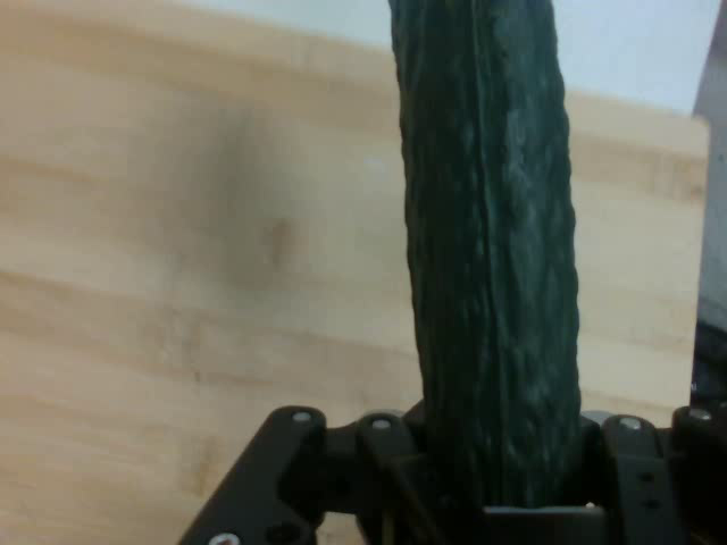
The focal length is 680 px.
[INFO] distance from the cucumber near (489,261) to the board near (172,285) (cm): 20
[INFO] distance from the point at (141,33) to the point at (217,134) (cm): 6
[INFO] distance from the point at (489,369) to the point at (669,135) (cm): 25
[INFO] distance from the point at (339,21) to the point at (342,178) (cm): 8
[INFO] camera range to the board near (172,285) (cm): 29
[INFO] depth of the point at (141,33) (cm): 31
